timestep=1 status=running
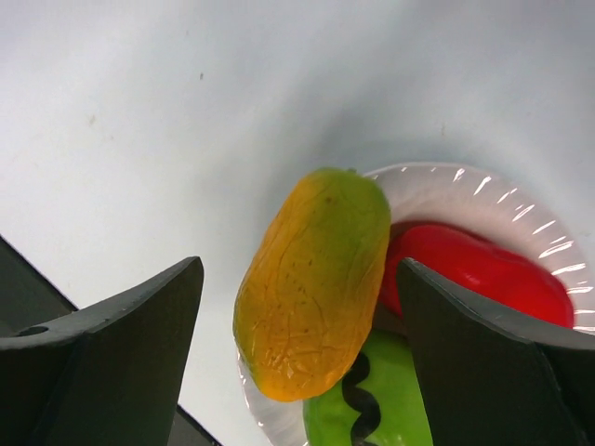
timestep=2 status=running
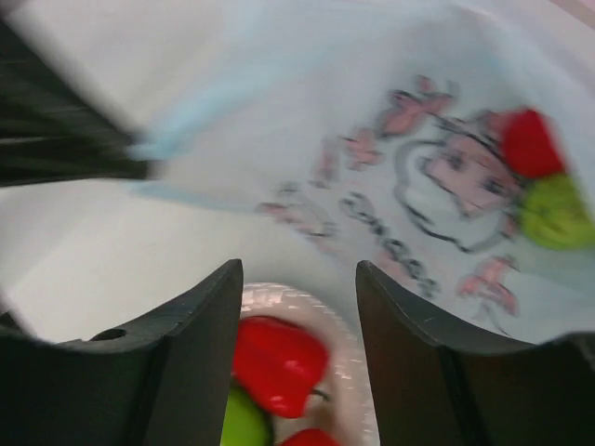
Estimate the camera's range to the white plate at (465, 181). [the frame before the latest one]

19.4 cm

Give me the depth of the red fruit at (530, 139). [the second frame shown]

34.7 cm

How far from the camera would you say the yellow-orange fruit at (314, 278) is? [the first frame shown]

14.3 cm

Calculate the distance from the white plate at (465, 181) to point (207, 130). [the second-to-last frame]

15.0 cm

